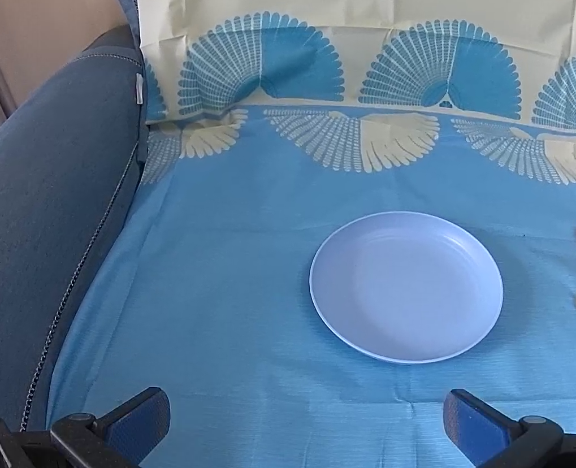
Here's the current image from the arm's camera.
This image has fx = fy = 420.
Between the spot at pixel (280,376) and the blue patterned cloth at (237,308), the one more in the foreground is the spot at pixel (280,376).
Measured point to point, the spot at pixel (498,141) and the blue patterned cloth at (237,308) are 469 mm apart.
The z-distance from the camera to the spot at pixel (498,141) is 587 mm.
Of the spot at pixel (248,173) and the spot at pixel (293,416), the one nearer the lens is the spot at pixel (293,416).
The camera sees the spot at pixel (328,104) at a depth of 640 mm.
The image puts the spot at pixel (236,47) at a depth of 592 mm.
